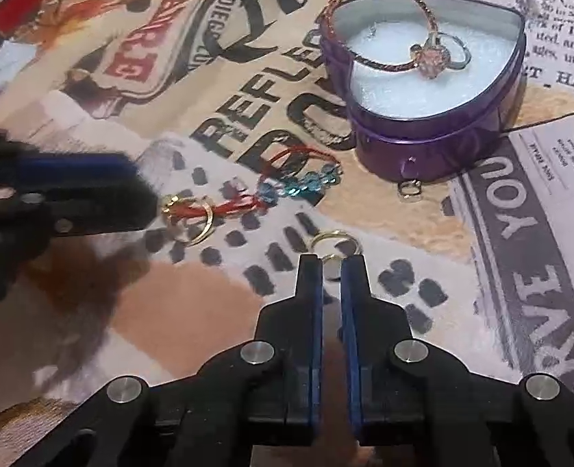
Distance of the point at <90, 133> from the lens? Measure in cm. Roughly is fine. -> The point at <90, 133> is at a depth of 24 centimeters.
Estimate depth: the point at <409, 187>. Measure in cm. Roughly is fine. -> The range from the camera to the point at <409, 187> is 16 centimeters.
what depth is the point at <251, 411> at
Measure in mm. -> The distance between the lens and the point at <251, 411> is 73 millimeters.
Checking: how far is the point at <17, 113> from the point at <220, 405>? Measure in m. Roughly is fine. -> The point at <17, 113> and the point at <220, 405> are 0.32 meters apart.
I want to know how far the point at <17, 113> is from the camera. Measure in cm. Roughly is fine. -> The camera is separated from the point at <17, 113> by 28 centimeters.
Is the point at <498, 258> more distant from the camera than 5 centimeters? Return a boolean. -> true
